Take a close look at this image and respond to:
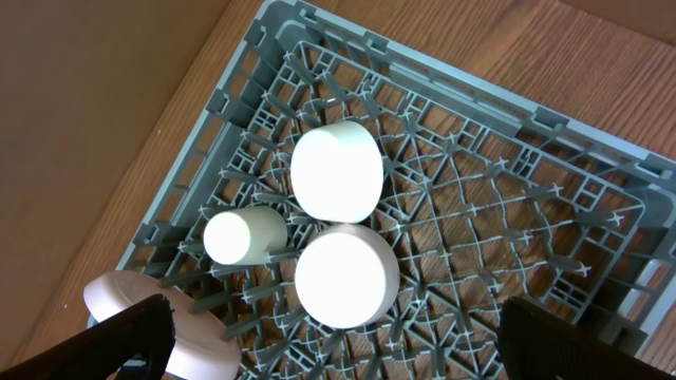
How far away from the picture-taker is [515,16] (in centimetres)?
42.7

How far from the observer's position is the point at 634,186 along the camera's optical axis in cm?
35.2

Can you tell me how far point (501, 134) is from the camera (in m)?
0.402

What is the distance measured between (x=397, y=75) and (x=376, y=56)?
0.112 feet

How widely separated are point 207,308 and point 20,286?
13.59 inches

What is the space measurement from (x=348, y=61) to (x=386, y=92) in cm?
6.6

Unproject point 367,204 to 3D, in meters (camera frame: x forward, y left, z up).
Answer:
(0.364, -0.034, -0.017)

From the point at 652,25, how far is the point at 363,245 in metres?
0.400

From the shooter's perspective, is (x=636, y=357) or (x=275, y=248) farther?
(x=275, y=248)

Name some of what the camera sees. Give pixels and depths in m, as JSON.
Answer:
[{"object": "rack", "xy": [507, 211], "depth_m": 0.395}]

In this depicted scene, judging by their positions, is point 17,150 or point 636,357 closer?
point 636,357

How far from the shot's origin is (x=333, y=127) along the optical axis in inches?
14.46

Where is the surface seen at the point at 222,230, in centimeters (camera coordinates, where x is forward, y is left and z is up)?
(37.2, 12.3, -4.6)

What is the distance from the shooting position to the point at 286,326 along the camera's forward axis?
0.437 m

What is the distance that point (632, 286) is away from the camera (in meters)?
0.312

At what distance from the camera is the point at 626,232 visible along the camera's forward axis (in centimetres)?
35.8

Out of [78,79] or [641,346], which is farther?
[78,79]

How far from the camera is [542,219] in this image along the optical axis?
379 mm
